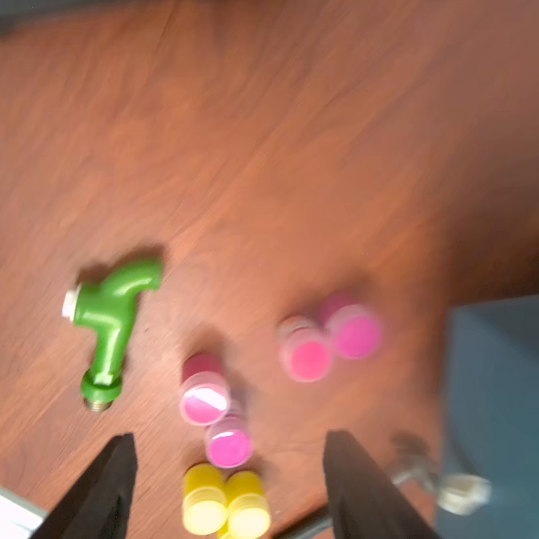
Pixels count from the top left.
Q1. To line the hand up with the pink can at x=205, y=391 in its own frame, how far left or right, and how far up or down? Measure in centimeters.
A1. left by 1.8 centimeters, then down by 9.0 centimeters

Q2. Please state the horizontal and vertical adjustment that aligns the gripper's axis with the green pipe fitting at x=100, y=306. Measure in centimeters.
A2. left by 8.4 centimeters, then down by 3.4 centimeters

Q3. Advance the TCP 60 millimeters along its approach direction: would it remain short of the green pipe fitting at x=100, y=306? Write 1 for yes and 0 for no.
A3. 1

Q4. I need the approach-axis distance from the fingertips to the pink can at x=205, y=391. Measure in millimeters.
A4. 98 millimeters

